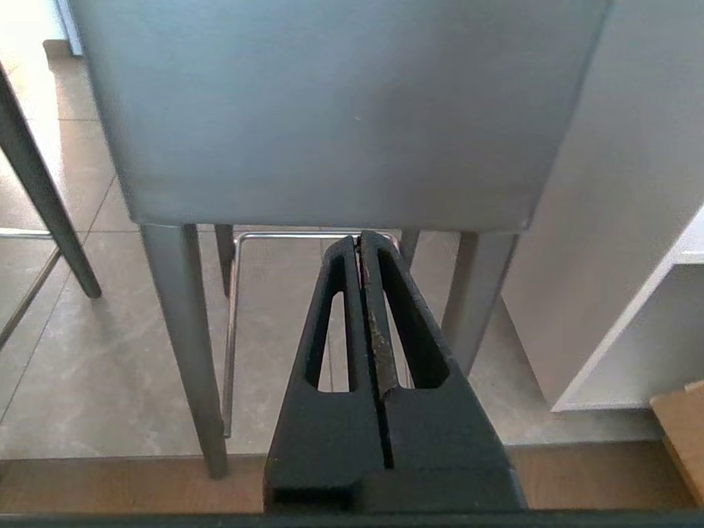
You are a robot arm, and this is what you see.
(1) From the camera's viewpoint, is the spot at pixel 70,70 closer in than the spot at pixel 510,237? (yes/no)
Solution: no
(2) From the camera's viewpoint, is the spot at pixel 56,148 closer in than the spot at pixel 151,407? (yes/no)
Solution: no
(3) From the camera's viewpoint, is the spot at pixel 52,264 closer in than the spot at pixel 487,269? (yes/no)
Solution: no
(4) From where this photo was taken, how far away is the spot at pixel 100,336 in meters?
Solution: 0.991 meters, roughly.
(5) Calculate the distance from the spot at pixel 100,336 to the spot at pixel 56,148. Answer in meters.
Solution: That's roughly 0.854 meters.
